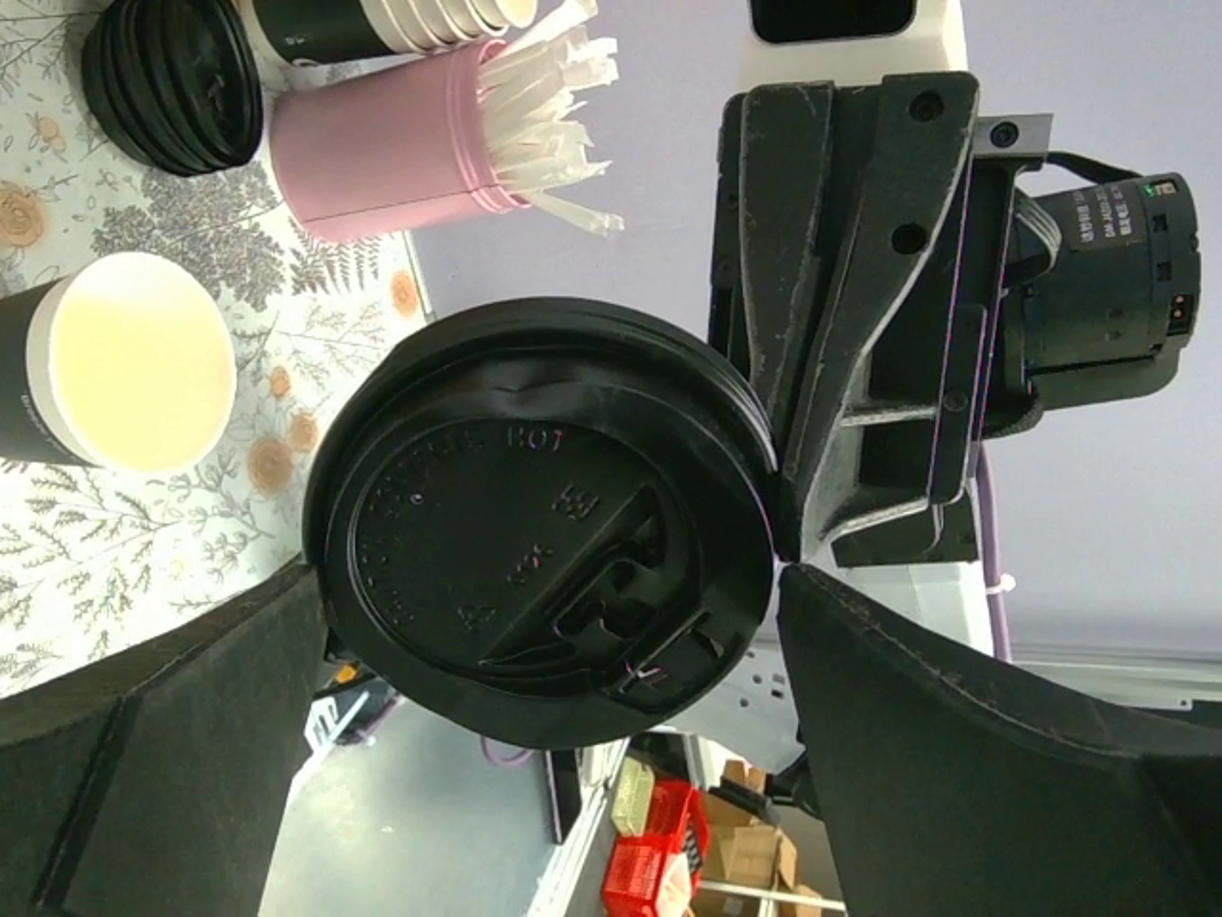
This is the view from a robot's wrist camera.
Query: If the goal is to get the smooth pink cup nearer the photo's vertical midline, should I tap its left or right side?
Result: left
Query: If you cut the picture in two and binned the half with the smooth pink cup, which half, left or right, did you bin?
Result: left
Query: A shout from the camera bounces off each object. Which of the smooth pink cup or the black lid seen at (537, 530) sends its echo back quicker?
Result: the black lid
